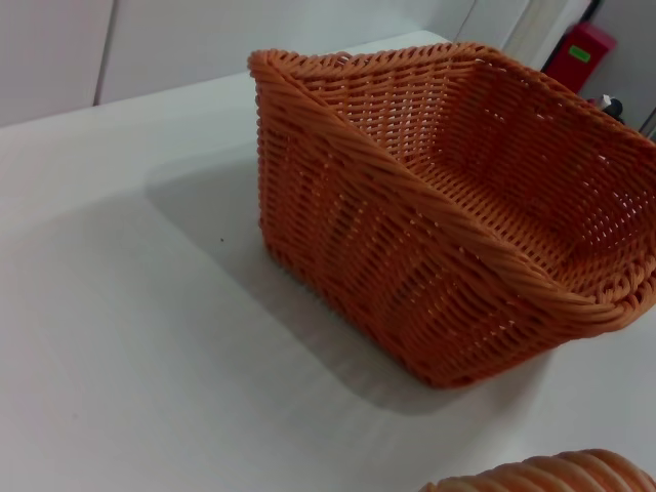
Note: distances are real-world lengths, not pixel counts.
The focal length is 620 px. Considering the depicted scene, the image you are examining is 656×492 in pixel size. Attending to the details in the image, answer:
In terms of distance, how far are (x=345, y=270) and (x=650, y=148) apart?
258 mm

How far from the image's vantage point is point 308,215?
288mm

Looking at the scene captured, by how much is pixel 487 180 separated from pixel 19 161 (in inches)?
12.53

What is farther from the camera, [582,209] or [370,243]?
[582,209]

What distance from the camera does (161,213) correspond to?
0.323 m

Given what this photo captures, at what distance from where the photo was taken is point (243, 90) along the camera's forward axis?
0.476 meters

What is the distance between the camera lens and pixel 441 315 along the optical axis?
0.842 feet

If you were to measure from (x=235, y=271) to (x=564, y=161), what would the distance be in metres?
0.268

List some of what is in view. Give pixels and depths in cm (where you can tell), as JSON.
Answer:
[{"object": "basket", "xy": [431, 206], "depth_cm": 23.2}, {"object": "bread", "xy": [542, 476]}]

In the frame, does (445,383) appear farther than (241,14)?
No

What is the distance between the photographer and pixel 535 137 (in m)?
0.457

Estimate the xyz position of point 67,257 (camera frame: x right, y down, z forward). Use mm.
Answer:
(-111, 4, 275)

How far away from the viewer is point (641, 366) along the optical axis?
384 millimetres

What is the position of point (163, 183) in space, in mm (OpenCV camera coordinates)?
(-87, -36, 344)

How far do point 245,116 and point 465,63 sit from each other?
6.45 inches

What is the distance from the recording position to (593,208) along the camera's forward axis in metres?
0.441

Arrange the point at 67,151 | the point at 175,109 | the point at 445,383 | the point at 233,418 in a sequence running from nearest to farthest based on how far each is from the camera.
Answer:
the point at 233,418 < the point at 445,383 < the point at 67,151 < the point at 175,109

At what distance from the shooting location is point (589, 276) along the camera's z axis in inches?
13.96
